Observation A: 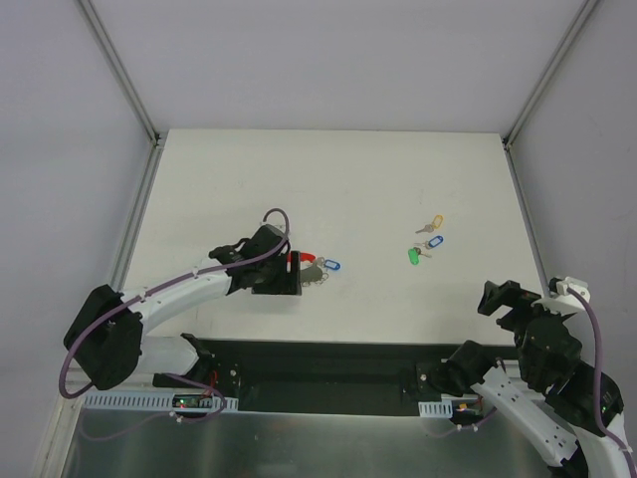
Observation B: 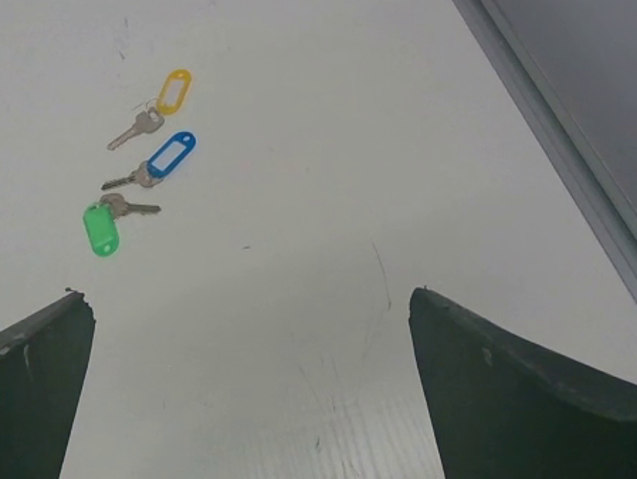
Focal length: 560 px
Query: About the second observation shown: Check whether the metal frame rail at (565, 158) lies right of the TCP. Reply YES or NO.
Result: YES
